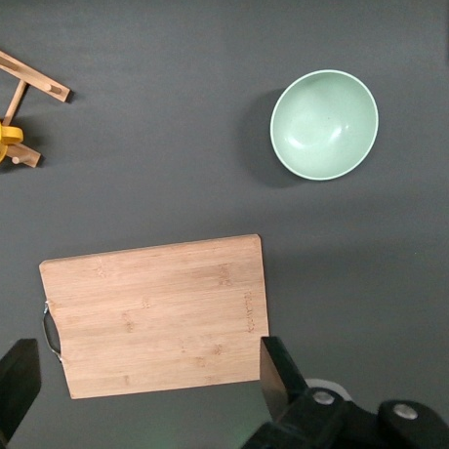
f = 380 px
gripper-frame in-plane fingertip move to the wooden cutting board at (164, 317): 0.6 cm to the left / 12.6 cm down
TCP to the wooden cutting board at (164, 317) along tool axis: 40.8 cm
